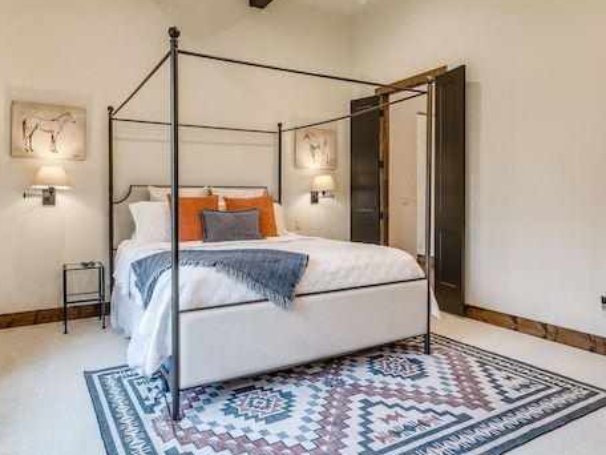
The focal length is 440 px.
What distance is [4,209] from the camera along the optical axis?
3.60 metres

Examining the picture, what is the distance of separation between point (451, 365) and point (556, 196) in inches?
62.2

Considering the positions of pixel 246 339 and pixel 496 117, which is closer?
pixel 246 339

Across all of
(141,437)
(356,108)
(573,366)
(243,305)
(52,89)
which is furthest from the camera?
(356,108)

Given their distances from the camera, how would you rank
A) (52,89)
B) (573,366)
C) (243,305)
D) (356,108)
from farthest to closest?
(356,108) → (52,89) → (573,366) → (243,305)

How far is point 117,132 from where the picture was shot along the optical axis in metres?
4.03

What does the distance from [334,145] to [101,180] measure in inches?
105

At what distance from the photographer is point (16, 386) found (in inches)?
98.8

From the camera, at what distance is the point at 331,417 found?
2.21 meters

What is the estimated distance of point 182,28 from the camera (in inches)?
169

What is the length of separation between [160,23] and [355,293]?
3245mm

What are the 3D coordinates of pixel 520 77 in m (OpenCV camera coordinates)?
(1.77, -1.22, 3.63)

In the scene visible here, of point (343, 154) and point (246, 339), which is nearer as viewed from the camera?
point (246, 339)

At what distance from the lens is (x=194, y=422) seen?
2141 millimetres

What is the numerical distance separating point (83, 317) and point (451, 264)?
3.39 meters

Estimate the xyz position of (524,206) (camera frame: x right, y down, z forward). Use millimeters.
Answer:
(1790, -173, 3666)

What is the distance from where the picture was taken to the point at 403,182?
235 inches

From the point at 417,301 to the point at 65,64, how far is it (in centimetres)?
351

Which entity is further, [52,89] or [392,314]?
[52,89]

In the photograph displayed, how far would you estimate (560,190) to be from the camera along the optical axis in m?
3.41

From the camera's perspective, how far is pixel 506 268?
383cm

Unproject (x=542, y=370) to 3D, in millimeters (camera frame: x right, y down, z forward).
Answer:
(1487, 883, 2864)

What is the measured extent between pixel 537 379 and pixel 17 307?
391 cm
